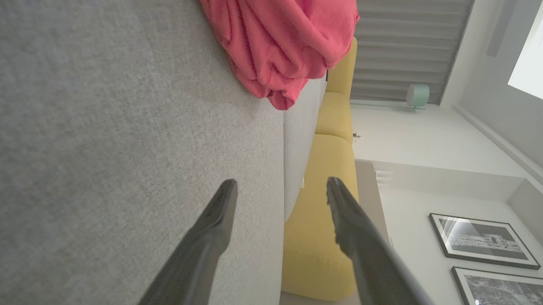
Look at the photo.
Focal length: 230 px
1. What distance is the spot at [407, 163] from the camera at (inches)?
Somewhere near 78.8in.
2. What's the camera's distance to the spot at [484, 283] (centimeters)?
Approximately 124.2cm.
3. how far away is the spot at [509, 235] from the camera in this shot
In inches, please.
Depth: 60.5in.
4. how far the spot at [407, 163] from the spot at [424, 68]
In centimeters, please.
roughly 212.0cm
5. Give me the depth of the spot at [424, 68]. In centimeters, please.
The depth is 329.9cm.
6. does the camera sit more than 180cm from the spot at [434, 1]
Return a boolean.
True
